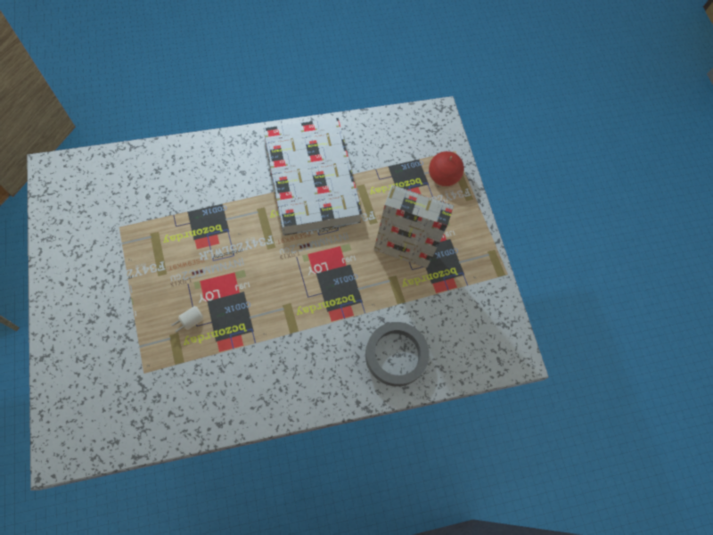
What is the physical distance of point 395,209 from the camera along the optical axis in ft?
2.843

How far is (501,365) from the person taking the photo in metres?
0.962

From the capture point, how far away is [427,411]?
68.01 inches

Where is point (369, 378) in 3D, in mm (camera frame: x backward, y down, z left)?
(-937, 184, -21)

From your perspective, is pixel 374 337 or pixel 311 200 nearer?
pixel 374 337

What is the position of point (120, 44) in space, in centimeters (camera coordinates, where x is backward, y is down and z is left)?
(-216.8, -85.6, 90.4)

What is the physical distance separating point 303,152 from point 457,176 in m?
0.289

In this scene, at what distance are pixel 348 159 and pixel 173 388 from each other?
50.4 centimetres

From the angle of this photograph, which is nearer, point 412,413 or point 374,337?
point 374,337

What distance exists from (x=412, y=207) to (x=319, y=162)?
10.05 inches

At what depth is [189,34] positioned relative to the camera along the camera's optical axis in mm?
2209

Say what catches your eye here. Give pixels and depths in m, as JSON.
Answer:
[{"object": "charger", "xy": [189, 318], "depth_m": 0.926}, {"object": "box", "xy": [412, 226], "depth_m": 0.897}, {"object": "book", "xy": [312, 176], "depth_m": 1.033}]

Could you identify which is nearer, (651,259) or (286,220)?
(286,220)

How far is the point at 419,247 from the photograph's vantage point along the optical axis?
0.955 m

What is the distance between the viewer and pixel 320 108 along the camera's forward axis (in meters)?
2.121

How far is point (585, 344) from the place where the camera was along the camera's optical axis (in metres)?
1.844

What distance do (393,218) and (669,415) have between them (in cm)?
138.8

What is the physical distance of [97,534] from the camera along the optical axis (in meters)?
1.542
